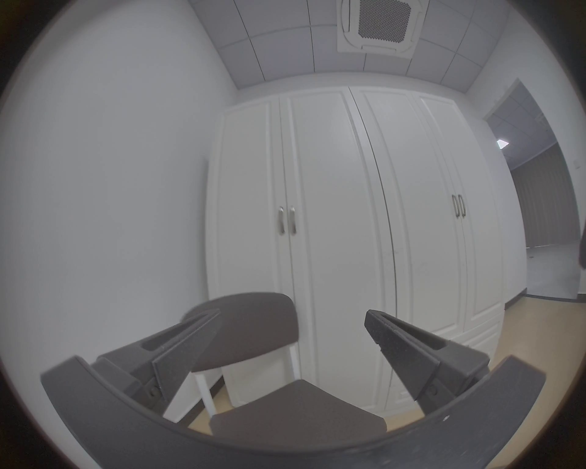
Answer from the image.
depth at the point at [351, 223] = 58.1 centimeters.
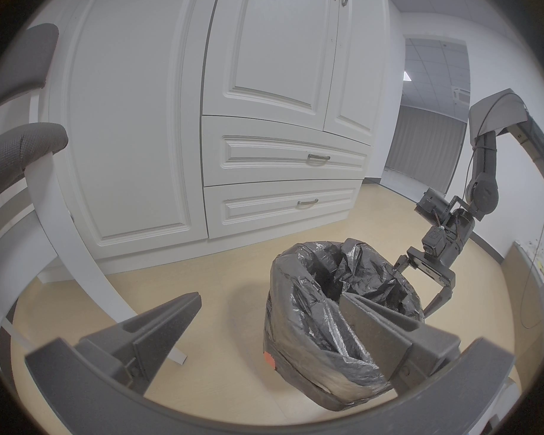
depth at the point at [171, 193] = 35.5 centimeters.
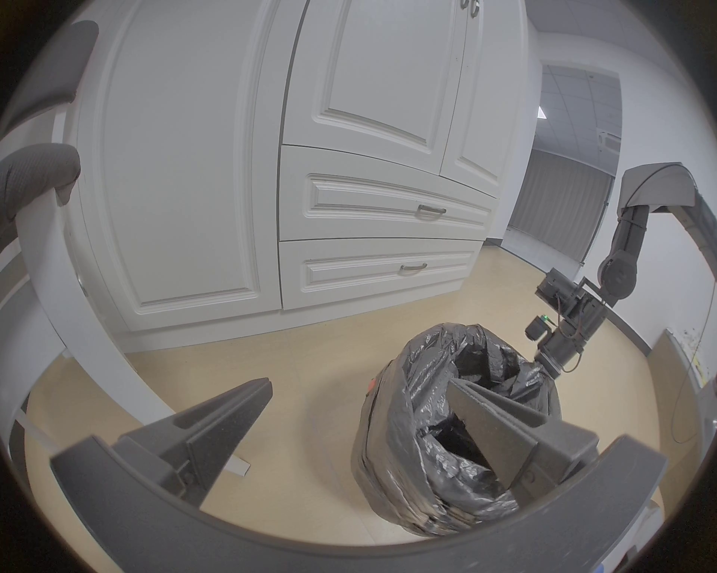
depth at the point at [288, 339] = 49.3 centimeters.
